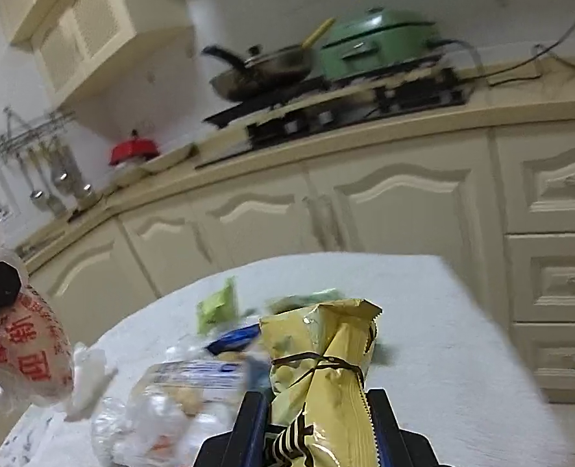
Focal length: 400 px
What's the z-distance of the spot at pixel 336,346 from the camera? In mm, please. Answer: Around 116 millimetres.
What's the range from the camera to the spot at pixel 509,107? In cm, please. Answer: The spot at pixel 509,107 sits about 56.6 centimetres away.
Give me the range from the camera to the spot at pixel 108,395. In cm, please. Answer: About 35.9 centimetres.
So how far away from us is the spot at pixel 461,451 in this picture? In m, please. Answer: I'd estimate 0.175 metres.
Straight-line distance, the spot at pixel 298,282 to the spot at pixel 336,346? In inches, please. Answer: It's about 12.1 inches.
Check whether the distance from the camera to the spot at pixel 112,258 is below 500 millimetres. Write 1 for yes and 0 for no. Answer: 0
